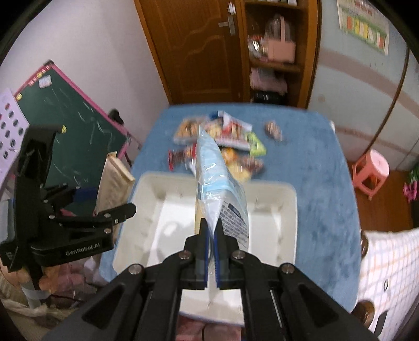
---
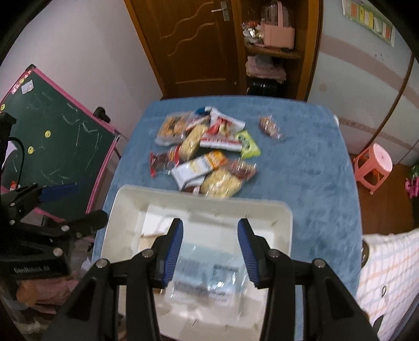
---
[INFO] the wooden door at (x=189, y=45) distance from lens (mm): 1026
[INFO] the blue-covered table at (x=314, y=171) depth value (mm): 318
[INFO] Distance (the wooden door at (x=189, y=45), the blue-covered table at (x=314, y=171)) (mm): 1435
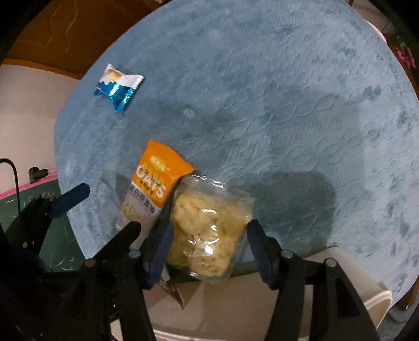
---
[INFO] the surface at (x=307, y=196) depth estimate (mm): 112
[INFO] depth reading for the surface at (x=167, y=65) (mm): 135
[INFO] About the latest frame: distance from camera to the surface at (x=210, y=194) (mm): 121
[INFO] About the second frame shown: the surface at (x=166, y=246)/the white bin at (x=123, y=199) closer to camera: surface at (x=166, y=246)
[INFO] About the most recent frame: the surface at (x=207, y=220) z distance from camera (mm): 110
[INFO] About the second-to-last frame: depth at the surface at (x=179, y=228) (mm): 110
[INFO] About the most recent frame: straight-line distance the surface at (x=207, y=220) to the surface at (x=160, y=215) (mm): 47
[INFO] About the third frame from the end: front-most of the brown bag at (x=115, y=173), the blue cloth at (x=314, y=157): brown bag
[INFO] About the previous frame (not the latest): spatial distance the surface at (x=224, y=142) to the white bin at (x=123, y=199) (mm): 248
